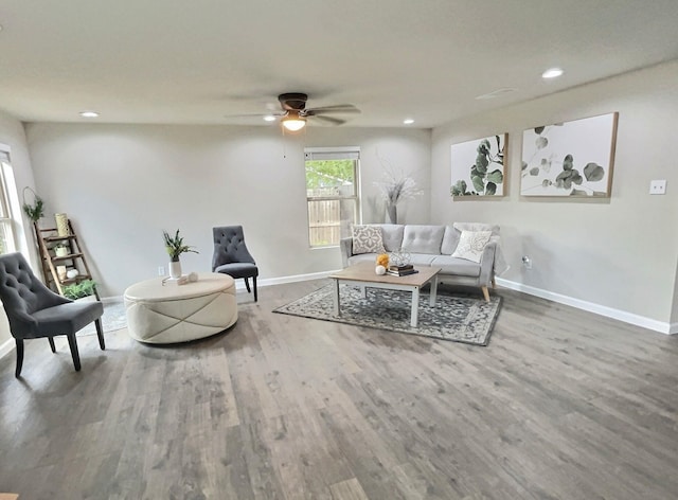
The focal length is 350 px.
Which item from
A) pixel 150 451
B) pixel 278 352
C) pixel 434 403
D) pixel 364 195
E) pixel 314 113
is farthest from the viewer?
pixel 364 195

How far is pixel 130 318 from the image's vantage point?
128 inches

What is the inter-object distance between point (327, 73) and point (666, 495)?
3.21 m

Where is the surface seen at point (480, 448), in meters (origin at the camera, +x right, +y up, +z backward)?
(0.75, -1.05, -1.87)

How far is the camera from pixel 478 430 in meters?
2.00

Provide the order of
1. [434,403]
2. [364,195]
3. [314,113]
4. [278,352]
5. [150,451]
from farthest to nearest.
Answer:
1. [364,195]
2. [314,113]
3. [278,352]
4. [434,403]
5. [150,451]

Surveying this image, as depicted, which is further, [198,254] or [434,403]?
[198,254]

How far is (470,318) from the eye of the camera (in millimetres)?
3652

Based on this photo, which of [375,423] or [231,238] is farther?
[231,238]

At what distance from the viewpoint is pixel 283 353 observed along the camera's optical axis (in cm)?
305

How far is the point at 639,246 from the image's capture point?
10.8 ft

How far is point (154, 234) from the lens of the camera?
4.78 meters

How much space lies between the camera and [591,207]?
3.66m

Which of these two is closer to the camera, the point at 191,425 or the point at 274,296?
the point at 191,425

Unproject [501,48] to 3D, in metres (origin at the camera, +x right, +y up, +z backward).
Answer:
(1.13, 1.40, -2.46)

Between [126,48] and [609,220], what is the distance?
4.35 m

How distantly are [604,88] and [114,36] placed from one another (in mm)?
4112

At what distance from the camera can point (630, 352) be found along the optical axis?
9.34 feet

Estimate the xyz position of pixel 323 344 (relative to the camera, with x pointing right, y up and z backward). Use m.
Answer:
(-0.14, -0.85, -3.19)

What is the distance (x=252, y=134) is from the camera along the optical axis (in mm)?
5020

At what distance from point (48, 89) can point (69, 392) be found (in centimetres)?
249

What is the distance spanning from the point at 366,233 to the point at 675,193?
10.7 feet

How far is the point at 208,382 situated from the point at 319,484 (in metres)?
1.29
